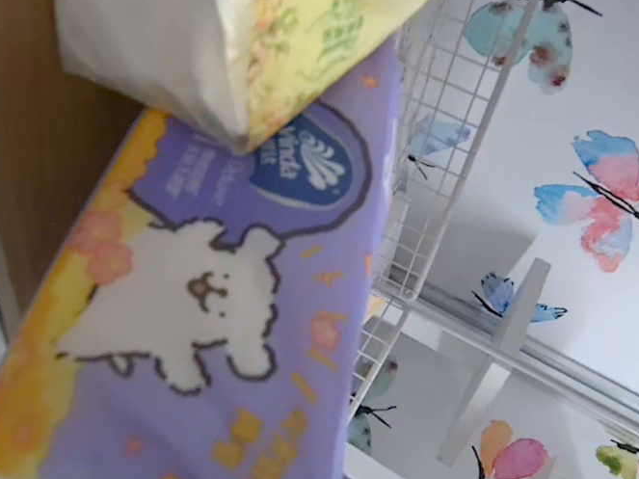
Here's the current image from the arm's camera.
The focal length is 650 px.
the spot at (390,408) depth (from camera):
29.4in
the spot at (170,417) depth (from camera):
3.4in
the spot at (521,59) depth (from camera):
21.7in
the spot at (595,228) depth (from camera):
24.8in
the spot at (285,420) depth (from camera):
3.6in
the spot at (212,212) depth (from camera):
4.4in
